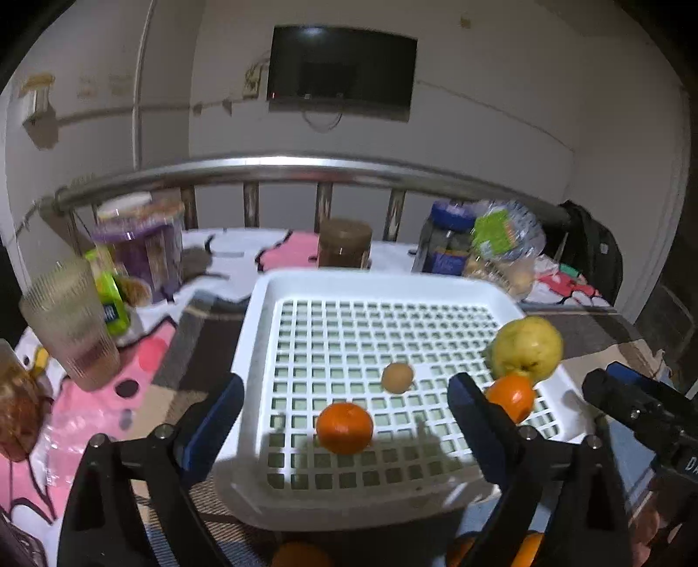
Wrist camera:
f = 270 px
the small brown kiwi at (397, 378) camera distance: 20 centimetres
the white plastic lattice tray at (262, 305) camera distance: 25 centimetres
the spot at (415, 162) camera distance: 138 centimetres
the spot at (535, 413) camera distance: 19 centimetres
the spot at (146, 160) camera distance: 85 centimetres
the spot at (536, 151) camera distance: 129 centimetres
